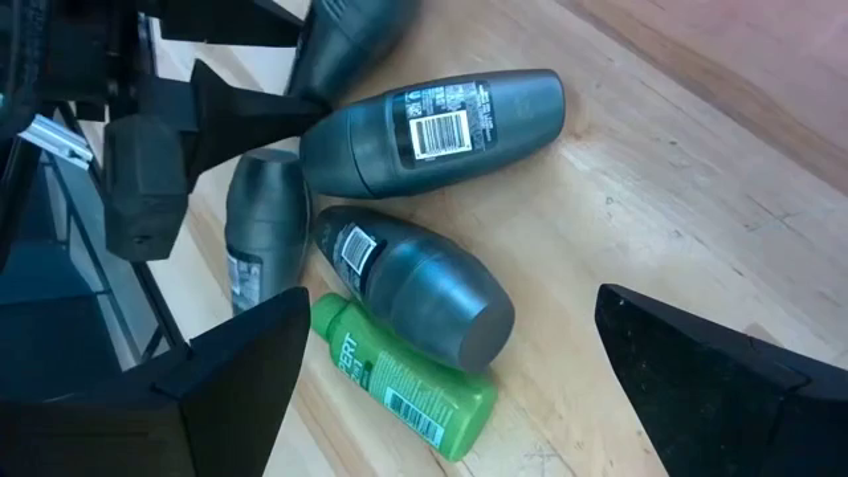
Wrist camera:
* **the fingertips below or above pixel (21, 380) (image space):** Above.
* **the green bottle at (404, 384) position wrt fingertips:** Left by 18 mm, down by 67 mm, forward by 54 mm.
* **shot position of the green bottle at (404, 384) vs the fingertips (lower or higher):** Lower.
